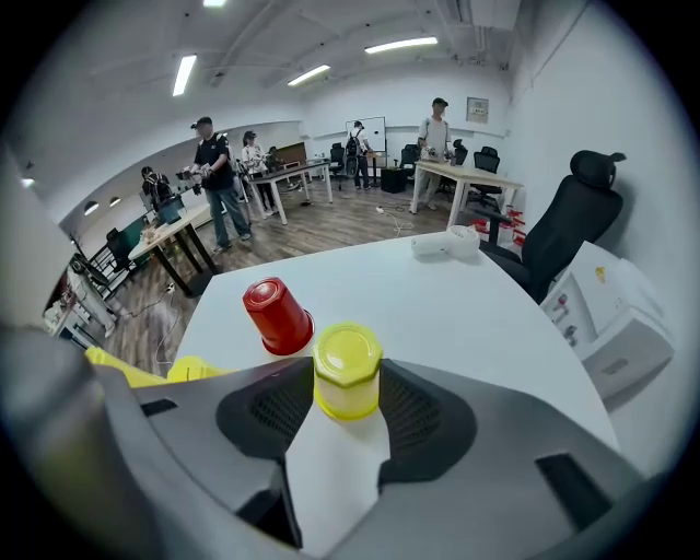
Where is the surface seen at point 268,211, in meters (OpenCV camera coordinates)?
(-1.576, -1.338, 3.011)

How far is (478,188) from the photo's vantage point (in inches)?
93.10

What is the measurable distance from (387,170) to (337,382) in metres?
3.890

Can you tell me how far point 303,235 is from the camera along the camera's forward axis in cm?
214.2

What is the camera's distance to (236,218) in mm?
2083

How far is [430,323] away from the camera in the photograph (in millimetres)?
202

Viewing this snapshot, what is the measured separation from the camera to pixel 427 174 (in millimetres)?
2143

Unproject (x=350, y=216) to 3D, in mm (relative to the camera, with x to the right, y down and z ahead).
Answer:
(51, -961, 2460)

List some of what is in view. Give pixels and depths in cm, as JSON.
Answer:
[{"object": "white bench", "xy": [471, 313], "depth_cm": 20.3}, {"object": "yellow cup", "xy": [349, 369], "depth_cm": 9.4}, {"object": "red cup", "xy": [278, 315], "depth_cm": 15.6}]

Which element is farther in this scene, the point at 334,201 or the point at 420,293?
the point at 334,201

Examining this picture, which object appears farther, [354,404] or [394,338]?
[394,338]

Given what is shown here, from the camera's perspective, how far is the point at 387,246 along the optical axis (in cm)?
34.2

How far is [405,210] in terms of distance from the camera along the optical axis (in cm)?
247.2

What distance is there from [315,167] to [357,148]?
1.343 metres

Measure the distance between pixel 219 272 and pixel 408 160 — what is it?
4.488m

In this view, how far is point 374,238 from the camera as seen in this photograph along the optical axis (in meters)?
1.887

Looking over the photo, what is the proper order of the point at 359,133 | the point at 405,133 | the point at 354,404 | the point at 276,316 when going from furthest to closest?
the point at 405,133 > the point at 359,133 > the point at 276,316 > the point at 354,404

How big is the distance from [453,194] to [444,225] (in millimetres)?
1759
